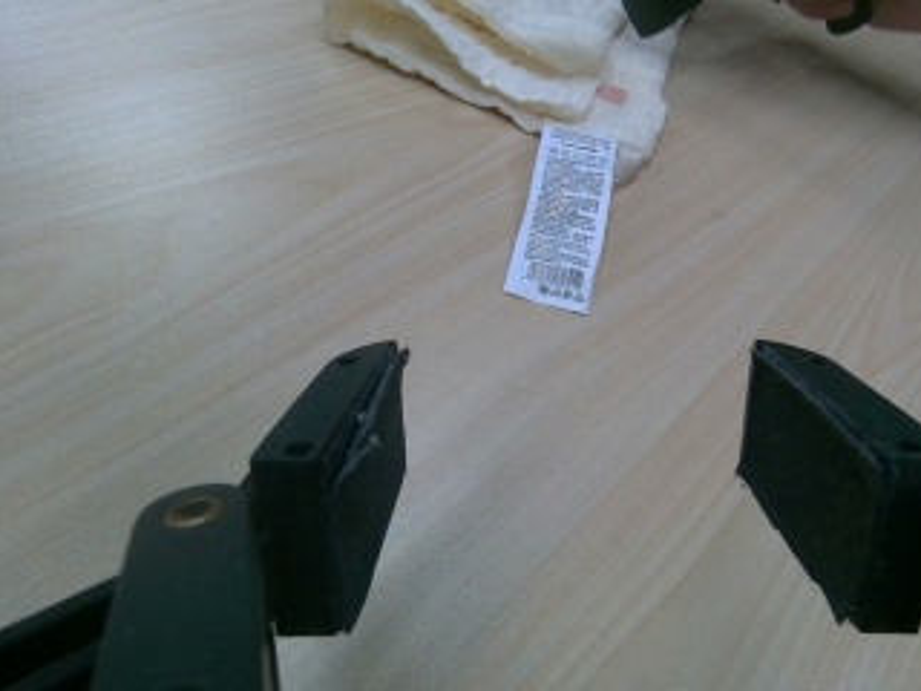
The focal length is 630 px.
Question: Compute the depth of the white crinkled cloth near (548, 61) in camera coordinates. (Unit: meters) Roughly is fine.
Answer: 0.28 m.

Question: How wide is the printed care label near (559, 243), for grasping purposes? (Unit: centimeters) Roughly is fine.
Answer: 3 cm.

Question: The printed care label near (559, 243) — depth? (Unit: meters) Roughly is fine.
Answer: 0.22 m.

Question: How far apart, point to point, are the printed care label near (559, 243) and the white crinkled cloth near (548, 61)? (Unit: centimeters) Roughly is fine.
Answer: 11 cm.

